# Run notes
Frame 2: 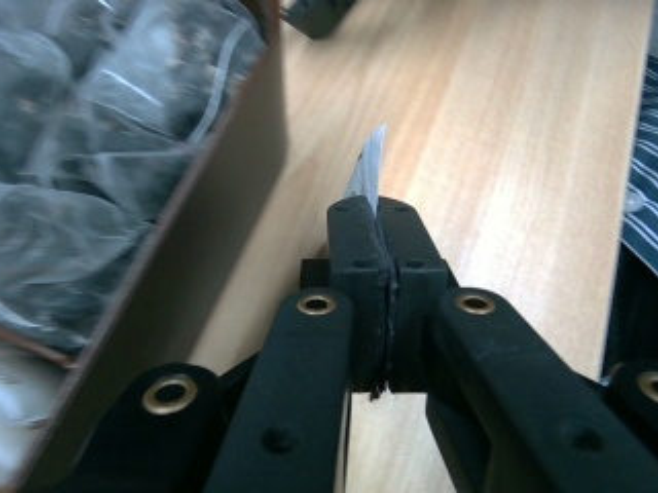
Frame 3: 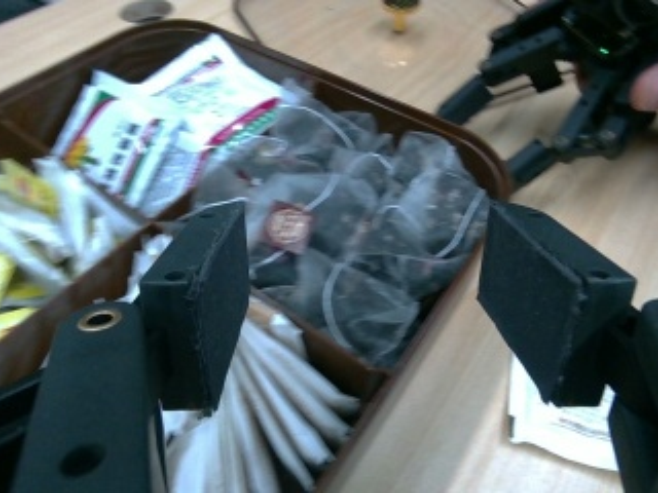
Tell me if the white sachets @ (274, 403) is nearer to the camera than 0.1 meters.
no
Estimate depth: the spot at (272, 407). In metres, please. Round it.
0.15 meters
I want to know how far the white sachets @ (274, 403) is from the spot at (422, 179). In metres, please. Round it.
0.12 meters
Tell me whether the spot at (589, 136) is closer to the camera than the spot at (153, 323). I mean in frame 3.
no
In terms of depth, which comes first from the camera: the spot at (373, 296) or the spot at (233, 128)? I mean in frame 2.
the spot at (373, 296)
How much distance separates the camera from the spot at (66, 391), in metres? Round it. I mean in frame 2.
0.09 meters
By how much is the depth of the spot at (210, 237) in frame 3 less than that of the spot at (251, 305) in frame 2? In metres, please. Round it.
0.06 meters
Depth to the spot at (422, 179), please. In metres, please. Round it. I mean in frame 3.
0.21 meters
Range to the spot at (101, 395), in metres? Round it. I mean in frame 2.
0.10 meters
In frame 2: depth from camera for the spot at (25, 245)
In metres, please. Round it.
0.10 meters
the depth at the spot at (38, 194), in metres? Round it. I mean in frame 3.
0.22 meters
